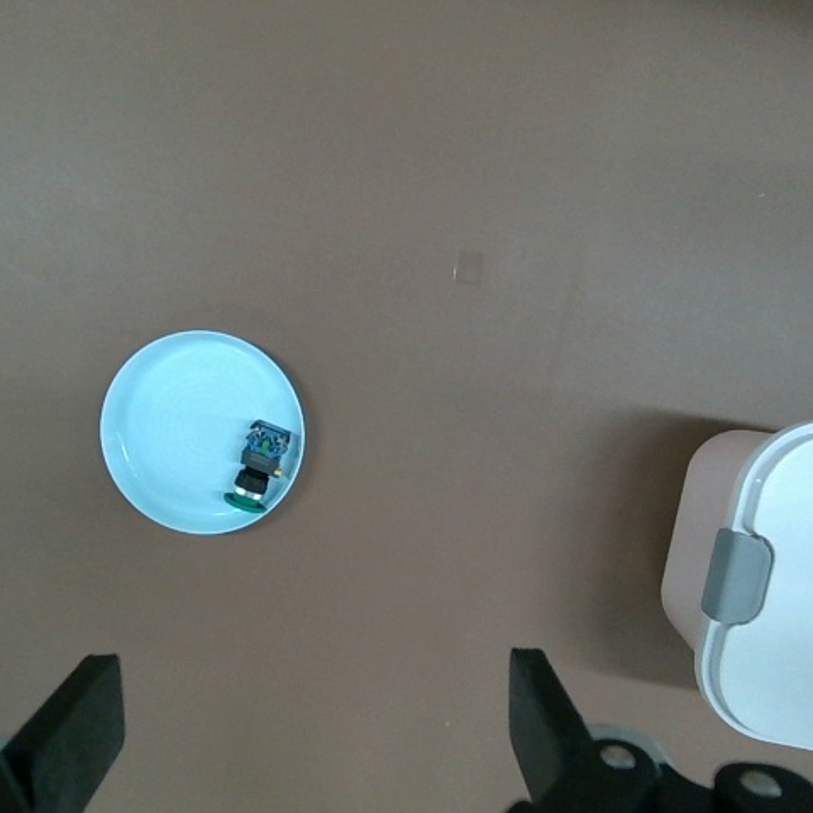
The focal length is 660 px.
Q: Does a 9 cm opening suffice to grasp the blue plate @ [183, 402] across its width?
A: no
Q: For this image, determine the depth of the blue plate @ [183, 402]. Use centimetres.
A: 60.0 cm
